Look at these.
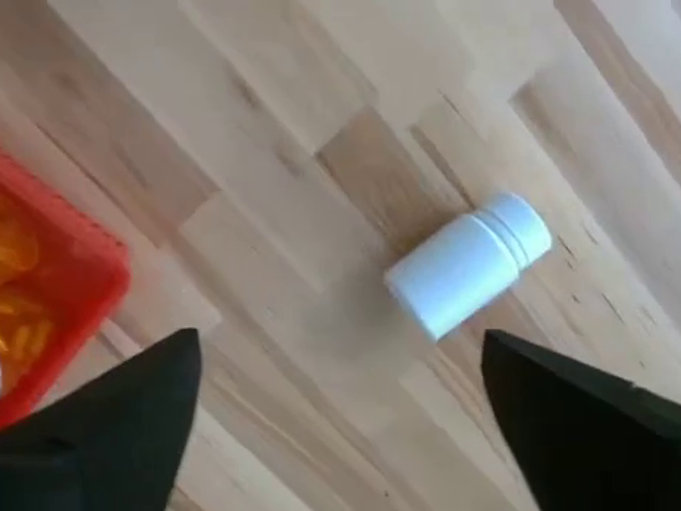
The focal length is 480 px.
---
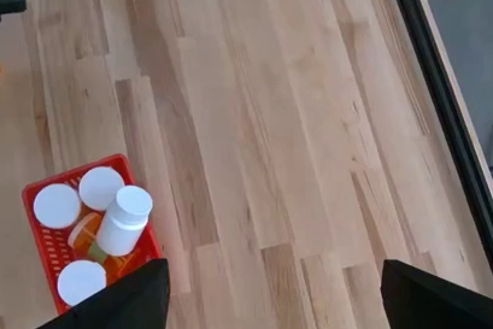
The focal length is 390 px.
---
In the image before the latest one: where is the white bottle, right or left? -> right
